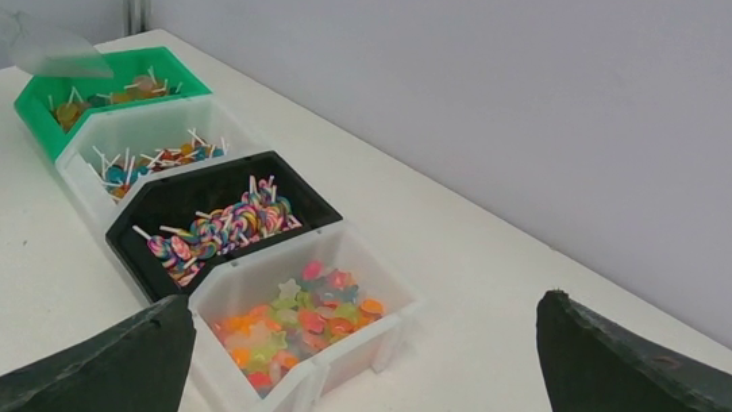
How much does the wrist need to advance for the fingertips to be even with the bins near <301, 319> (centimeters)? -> 19.6 centimeters or so.
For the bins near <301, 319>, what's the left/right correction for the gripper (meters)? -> Maybe 0.059 meters to the left.
